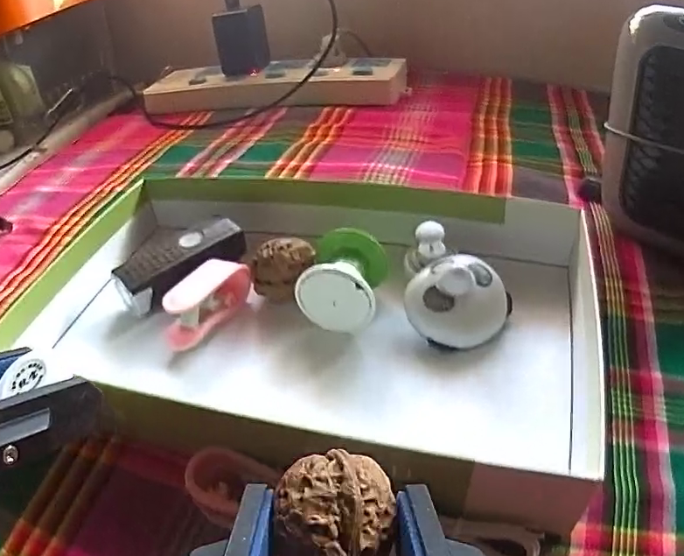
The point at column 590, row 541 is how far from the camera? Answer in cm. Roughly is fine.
14 centimeters

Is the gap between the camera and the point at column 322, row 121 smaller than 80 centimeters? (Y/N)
Y

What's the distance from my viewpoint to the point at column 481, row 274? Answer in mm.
220 millimeters

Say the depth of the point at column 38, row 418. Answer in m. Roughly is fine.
0.12 meters

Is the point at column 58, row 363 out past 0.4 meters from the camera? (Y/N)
N

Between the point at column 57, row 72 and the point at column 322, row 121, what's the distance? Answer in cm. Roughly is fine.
35 centimeters

